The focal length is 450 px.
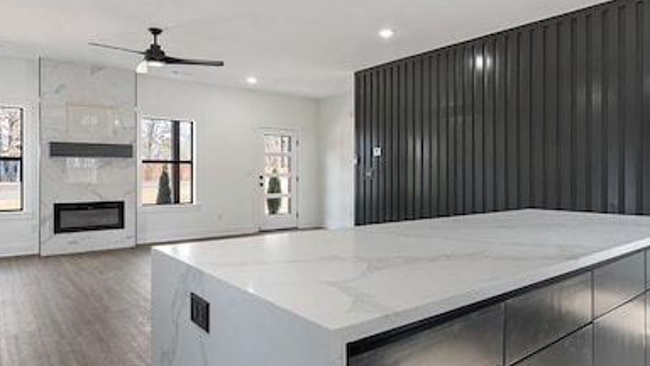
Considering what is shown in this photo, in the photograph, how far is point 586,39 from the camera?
4.37 metres

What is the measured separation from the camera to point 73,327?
367 cm

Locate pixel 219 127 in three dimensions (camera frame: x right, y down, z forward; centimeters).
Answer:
(-197, -104, 859)

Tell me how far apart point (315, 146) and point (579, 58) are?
243 inches

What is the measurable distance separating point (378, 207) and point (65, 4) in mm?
4865

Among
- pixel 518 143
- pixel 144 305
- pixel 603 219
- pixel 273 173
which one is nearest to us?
pixel 603 219

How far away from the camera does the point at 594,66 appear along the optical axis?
4.32 meters

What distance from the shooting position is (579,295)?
1483 millimetres

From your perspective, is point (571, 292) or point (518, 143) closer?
point (571, 292)

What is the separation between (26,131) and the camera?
22.3ft

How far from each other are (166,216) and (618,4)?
7159 mm

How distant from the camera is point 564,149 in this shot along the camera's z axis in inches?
180

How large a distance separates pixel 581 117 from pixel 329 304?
4441mm

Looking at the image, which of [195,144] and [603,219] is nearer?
[603,219]

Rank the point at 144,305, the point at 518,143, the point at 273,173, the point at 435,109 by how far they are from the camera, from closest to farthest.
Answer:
the point at 144,305
the point at 518,143
the point at 435,109
the point at 273,173

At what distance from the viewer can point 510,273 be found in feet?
3.99

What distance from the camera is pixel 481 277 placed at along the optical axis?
3.89 feet

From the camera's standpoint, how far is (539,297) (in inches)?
51.5

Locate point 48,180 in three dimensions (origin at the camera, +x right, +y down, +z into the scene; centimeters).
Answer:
(-406, -4, 686)

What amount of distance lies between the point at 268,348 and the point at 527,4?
4.41m

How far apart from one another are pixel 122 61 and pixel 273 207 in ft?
13.1

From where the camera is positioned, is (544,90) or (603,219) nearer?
(603,219)

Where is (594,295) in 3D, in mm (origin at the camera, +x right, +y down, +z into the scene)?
(957, 397, 1561)
